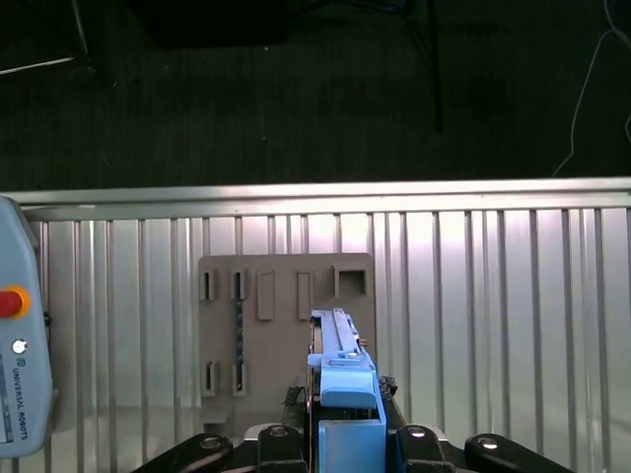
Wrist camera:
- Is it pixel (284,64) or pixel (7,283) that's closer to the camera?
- Pixel (7,283).
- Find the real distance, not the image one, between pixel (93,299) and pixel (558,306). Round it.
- Around 56 cm.
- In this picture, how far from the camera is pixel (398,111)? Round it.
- Around 130 cm.
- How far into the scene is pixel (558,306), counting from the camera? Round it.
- Around 47 cm.
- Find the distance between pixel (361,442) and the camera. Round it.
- Around 12 cm.
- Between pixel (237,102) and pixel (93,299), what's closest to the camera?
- Pixel (93,299).
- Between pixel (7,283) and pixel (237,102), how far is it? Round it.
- Around 102 cm.
